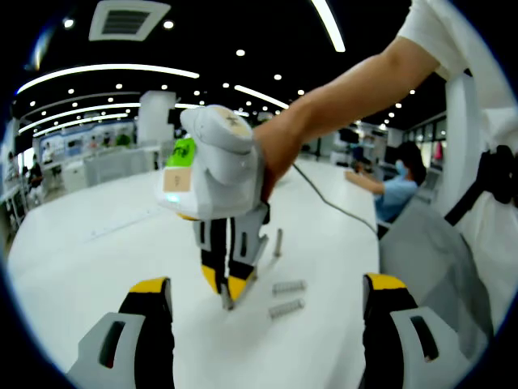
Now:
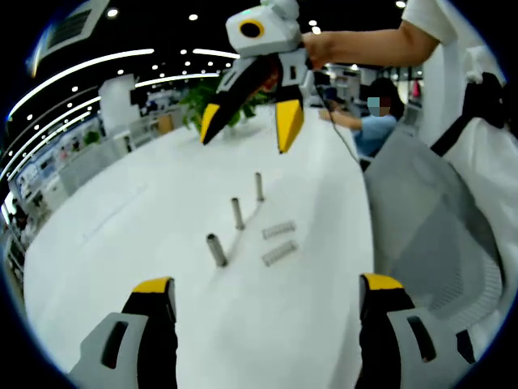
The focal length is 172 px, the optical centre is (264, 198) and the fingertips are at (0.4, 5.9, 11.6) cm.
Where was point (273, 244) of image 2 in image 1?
[281, 299]
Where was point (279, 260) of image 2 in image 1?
[284, 316]
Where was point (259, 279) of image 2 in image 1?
[262, 331]
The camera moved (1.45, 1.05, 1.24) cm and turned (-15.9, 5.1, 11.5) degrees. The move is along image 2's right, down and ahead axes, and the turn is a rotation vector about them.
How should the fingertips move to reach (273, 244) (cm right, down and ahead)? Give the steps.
Match in image 1: (281, 299)
Lens distortion: too large to triangulate
Depth ~ 24.8 cm
Right of the camera ~ 1.3 cm
Down from the camera ~ 6.8 cm
Offset = (right, down, depth) - fingertips = (1.3, 6.8, 24.8) - (0.4, 5.9, 11.6) = (0.9, 0.9, 13.2) cm
Is that point where the fingertips would close? no
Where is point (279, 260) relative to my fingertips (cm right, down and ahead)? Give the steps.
Match in image 1: (284, 316)
Lens distortion: too large to triangulate
Depth ~ 22.4 cm
Right of the camera ~ 2.1 cm
Down from the camera ~ 8.5 cm
Offset = (right, down, depth) - fingertips = (2.1, 8.5, 22.4) - (0.4, 5.9, 11.6) = (1.7, 2.6, 10.8) cm
Is that point where the fingertips would close? no
